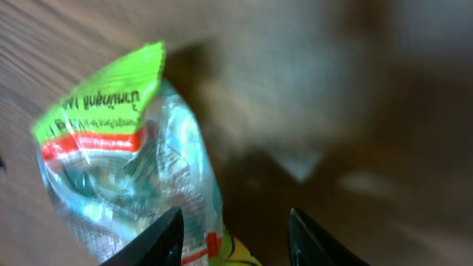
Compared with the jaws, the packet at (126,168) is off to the left.
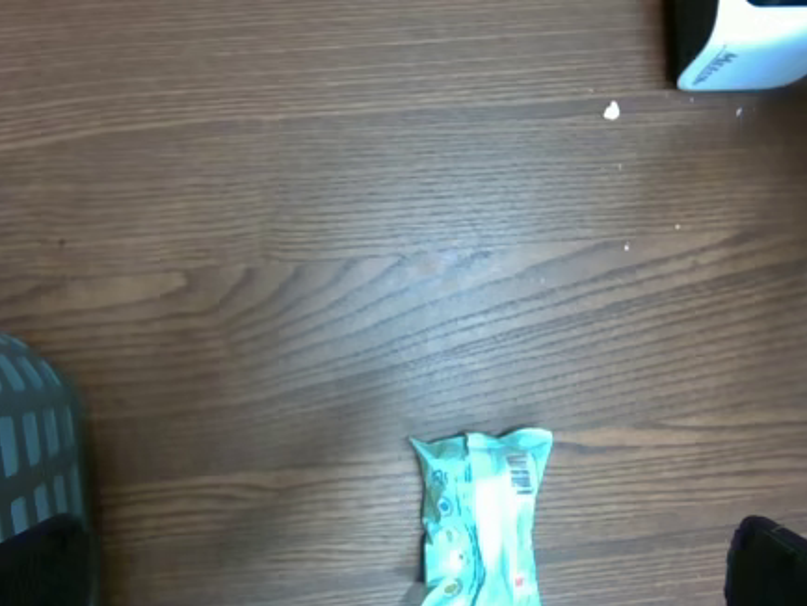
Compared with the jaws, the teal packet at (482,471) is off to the right.
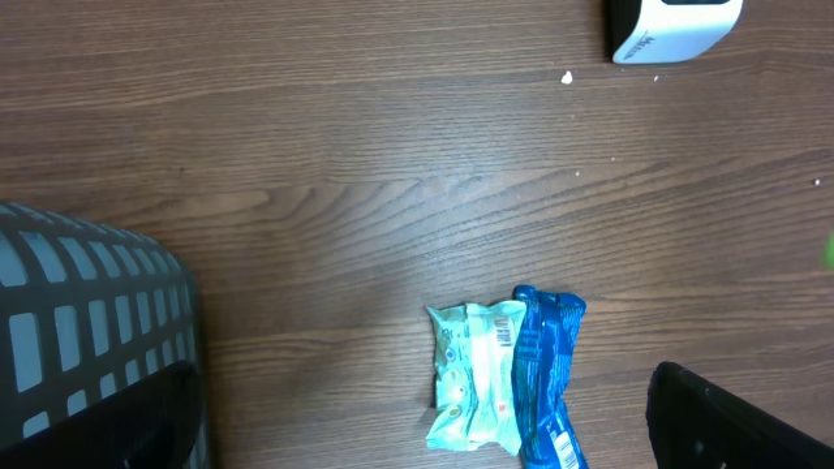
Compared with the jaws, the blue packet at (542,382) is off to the right.
